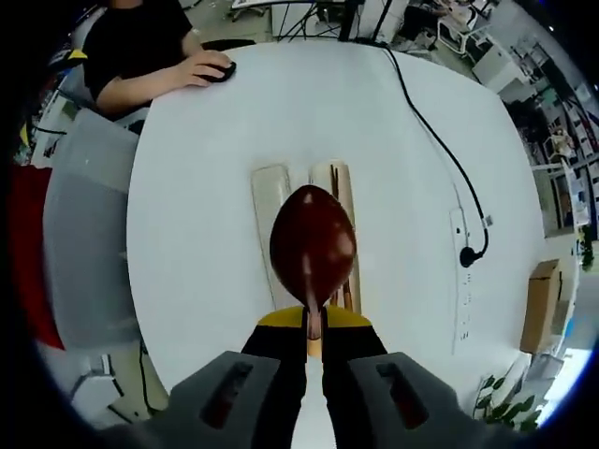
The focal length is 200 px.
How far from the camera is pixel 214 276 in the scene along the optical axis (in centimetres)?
24.2

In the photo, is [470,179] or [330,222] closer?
[330,222]

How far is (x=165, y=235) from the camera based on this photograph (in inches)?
9.64

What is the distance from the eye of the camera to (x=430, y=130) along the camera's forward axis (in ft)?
0.956

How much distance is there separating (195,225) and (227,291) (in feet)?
0.340

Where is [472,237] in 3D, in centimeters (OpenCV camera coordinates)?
(31.3, 3.5, 28.1)

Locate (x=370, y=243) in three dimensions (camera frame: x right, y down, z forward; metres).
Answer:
(0.086, 0.034, 0.265)

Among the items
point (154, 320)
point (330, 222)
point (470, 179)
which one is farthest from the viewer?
point (470, 179)

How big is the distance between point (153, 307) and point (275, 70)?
1.583 feet

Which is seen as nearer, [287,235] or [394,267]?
[287,235]

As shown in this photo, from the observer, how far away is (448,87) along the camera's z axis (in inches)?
13.86

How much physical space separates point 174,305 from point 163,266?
0.062 m

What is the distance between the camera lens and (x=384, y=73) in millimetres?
330

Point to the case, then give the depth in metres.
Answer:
(335, 180), 0.260 metres

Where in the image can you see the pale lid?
(271, 224)

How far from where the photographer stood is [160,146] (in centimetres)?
26.7

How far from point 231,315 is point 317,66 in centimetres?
46.9

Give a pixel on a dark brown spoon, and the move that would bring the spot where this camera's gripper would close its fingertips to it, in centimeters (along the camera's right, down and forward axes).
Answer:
(313, 245), offset (-0.8, -4.0, -1.2)

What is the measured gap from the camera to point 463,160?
0.308 m

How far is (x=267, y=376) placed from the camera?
0.046 metres
